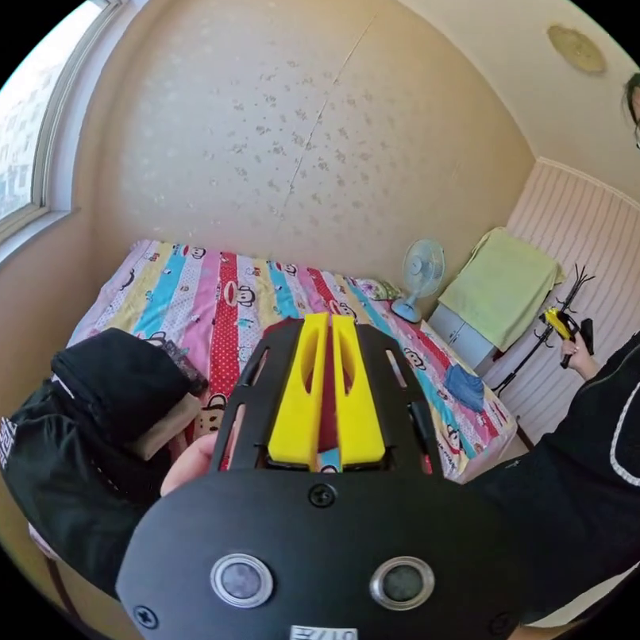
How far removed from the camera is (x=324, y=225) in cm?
193.5

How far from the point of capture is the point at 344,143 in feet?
4.875

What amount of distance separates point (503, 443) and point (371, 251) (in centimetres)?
211.4

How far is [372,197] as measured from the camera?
1861 mm

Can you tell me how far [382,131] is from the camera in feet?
4.794

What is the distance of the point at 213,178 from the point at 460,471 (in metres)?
2.451

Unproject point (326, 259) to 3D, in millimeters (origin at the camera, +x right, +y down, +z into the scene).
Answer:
(64, -599, 2162)

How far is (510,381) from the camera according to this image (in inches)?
91.31

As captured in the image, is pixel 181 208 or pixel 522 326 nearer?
pixel 181 208

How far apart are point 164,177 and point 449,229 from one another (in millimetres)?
2938

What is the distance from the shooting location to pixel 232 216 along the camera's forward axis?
1653mm

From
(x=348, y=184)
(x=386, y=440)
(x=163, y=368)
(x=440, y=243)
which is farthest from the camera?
(x=440, y=243)

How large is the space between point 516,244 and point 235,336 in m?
3.347

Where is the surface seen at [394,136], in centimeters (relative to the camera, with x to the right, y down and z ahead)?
(62.6, -161.9, 150.5)

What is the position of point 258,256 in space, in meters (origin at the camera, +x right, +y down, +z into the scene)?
(-0.559, -0.569, 1.944)

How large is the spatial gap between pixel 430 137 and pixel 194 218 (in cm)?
226.2

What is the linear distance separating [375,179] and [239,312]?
1.631 metres

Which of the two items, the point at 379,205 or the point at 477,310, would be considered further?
the point at 477,310

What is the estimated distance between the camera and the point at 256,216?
1.710m

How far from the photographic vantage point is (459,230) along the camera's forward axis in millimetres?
2349

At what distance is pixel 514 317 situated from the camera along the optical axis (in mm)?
2110

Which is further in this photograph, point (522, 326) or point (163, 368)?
point (522, 326)

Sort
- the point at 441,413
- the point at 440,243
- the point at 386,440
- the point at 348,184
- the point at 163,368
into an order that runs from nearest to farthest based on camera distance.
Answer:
the point at 386,440 < the point at 163,368 < the point at 441,413 < the point at 348,184 < the point at 440,243
